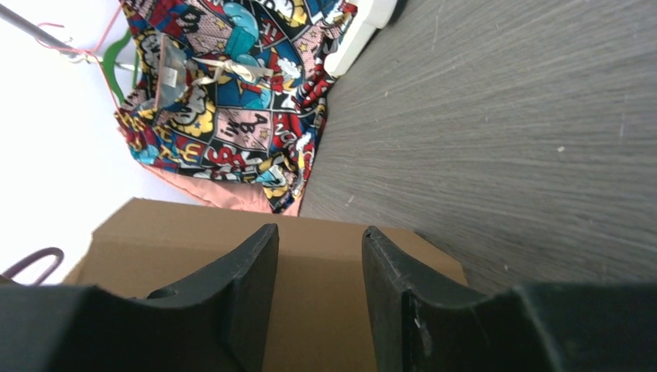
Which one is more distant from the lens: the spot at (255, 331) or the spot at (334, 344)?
My answer is the spot at (334, 344).
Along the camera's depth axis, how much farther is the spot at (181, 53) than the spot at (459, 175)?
43.8 centimeters.
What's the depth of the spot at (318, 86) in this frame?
Estimated at 57.4 centimeters.
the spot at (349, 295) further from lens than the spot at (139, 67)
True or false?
False.
